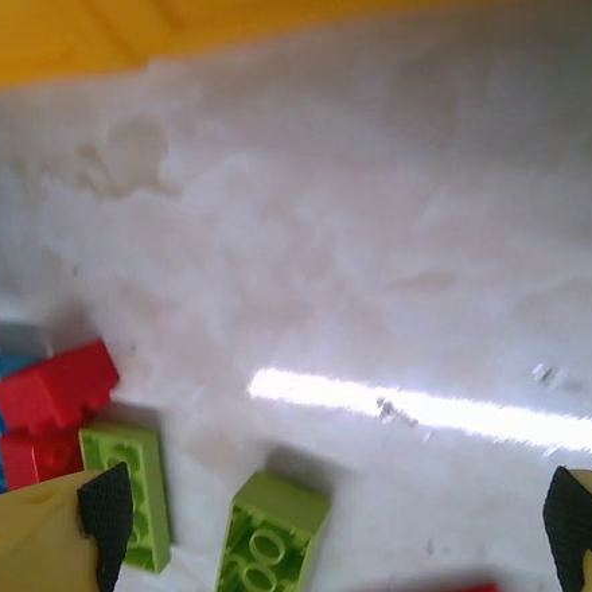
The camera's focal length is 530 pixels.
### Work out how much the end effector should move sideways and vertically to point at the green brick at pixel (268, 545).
Move 2.4 centimetres to the left and 9.2 centimetres down to align with the green brick at pixel (268, 545).

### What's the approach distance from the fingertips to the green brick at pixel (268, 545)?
Around 6.4 centimetres forward.

